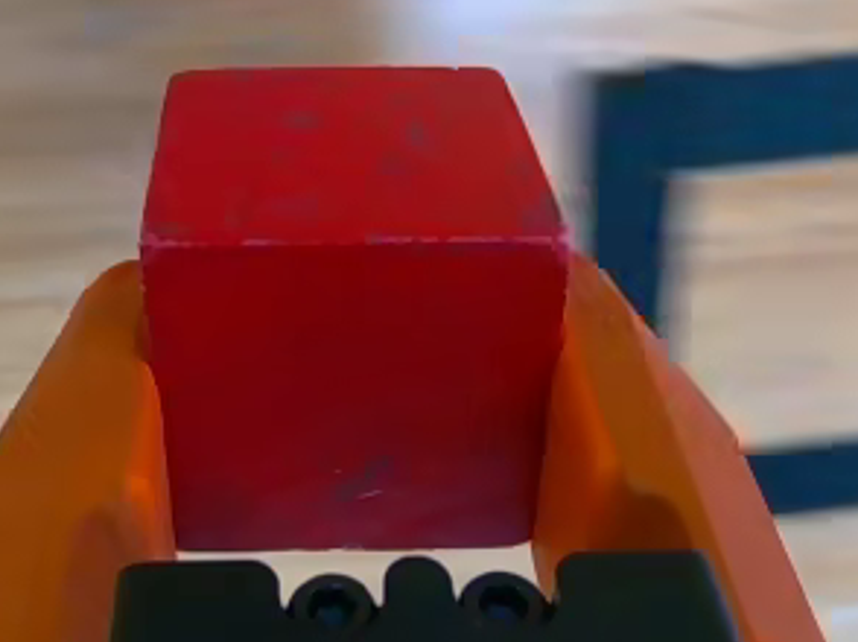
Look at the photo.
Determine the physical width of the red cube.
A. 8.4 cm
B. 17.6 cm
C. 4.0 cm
C
